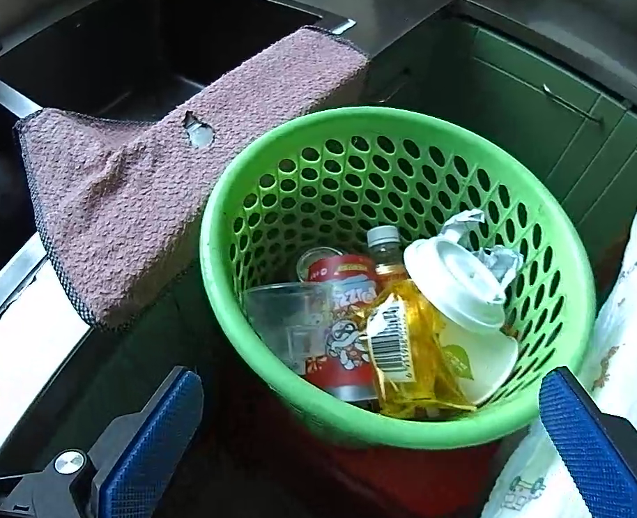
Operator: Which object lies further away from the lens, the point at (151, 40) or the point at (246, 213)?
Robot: The point at (151, 40).
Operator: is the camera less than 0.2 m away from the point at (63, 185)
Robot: Nope.
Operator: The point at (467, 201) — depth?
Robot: 0.374 m.
